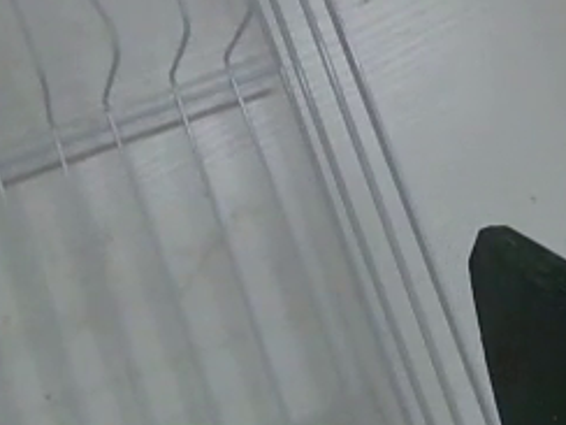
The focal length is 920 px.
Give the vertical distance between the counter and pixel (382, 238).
Its height is 0 cm.
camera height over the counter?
It's 44 cm up.
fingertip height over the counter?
The tips are 29 cm up.
